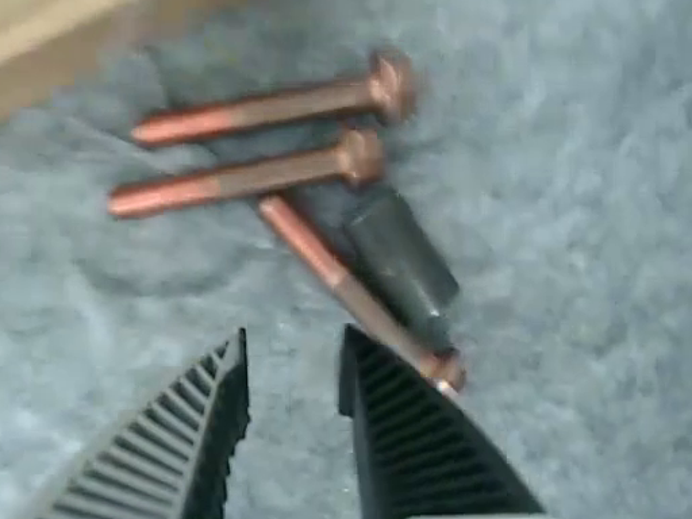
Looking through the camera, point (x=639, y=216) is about 6.9in away.
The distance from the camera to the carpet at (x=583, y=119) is 6.7in.
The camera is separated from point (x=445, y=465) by 3.7in.
